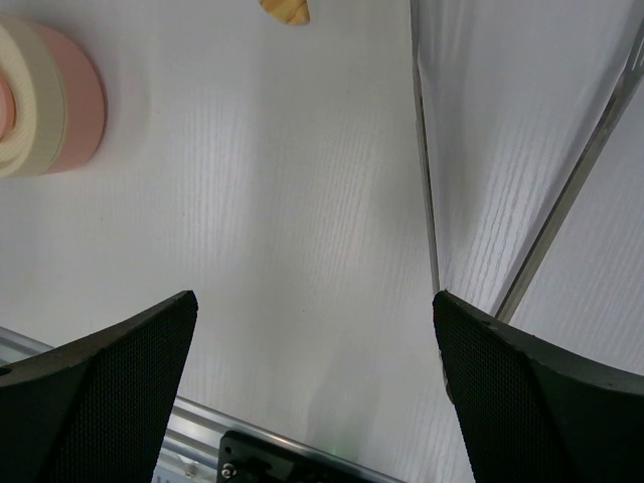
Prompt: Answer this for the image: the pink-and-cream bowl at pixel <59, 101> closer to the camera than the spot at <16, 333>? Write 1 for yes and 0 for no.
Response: 1

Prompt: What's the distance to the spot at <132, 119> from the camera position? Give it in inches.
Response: Approximately 12.3in.

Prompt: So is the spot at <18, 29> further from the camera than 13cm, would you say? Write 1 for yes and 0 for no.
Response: 1

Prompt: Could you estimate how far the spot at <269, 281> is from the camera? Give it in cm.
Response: 31.1cm, roughly.

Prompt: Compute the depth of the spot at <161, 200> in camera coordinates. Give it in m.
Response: The camera is 0.323m from the spot at <161, 200>.

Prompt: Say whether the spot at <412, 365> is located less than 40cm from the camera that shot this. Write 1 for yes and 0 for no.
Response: 1

